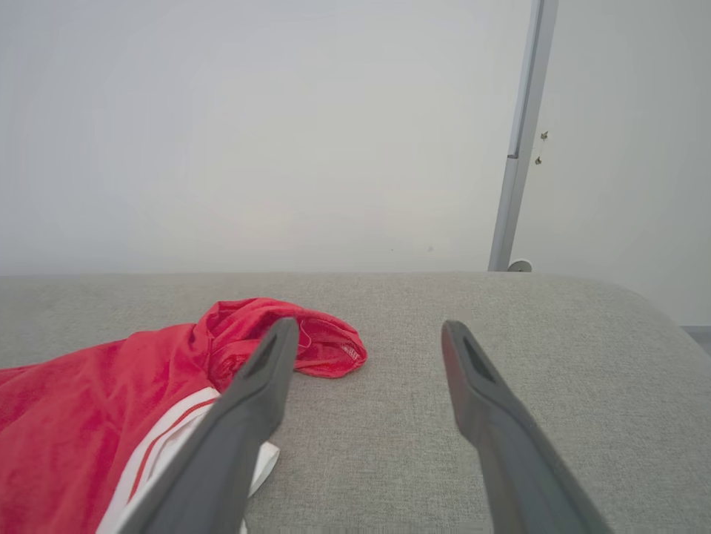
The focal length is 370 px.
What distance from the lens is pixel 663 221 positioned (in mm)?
656

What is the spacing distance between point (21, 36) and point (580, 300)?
30.39 inches

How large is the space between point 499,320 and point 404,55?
1.203 ft

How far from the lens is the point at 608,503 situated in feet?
0.696

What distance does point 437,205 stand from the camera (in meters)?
0.591

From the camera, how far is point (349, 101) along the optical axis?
0.517m

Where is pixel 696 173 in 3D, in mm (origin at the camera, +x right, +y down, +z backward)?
(595, -162, -612)

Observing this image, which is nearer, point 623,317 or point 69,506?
point 69,506

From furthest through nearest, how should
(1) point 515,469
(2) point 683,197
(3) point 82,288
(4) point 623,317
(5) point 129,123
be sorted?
(2) point 683,197 → (5) point 129,123 → (3) point 82,288 → (4) point 623,317 → (1) point 515,469

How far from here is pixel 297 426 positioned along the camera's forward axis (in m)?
0.260

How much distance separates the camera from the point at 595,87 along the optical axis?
0.554 metres

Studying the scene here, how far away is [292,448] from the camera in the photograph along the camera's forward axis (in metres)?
0.247

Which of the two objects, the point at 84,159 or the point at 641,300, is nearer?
the point at 641,300

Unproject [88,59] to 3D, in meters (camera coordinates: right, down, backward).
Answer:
(-0.359, -0.279, -0.488)

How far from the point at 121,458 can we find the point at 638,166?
0.789 metres

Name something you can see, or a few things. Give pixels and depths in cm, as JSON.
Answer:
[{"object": "pale wall", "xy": [187, 148], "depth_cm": 54.9}, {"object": "slim grey post", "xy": [520, 148], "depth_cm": 57.8}]

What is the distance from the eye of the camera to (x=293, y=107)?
52.1cm

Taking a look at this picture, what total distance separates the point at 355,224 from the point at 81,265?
48.5 cm
